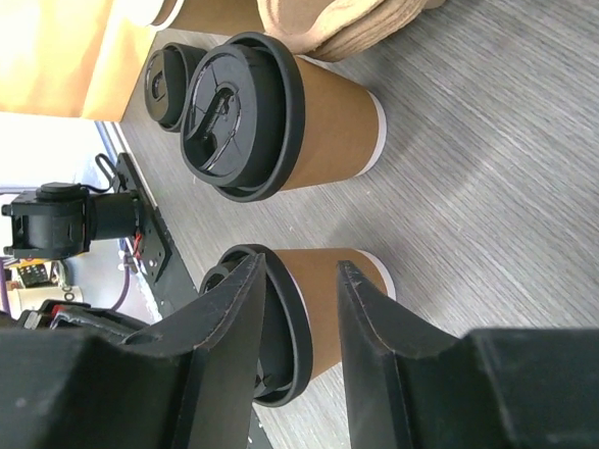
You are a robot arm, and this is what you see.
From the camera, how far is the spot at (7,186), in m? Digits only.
0.783
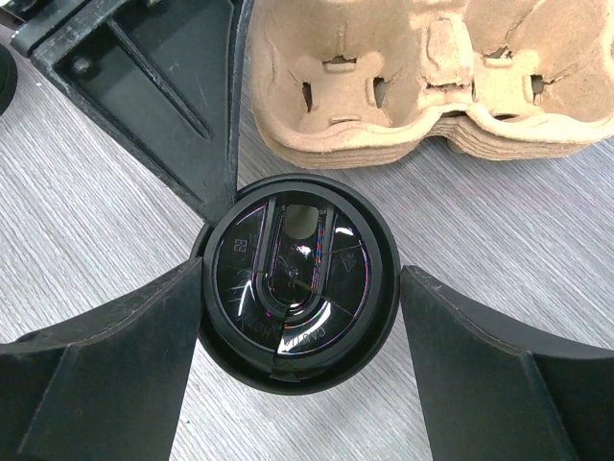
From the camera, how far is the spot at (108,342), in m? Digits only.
0.065
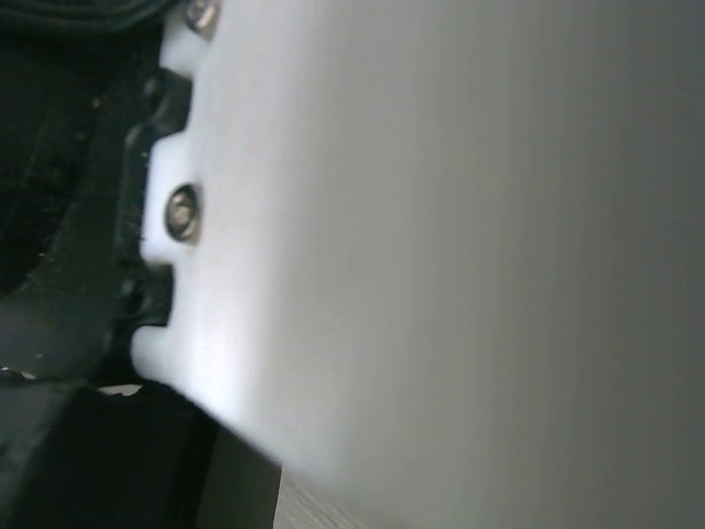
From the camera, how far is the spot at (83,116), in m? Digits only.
0.048
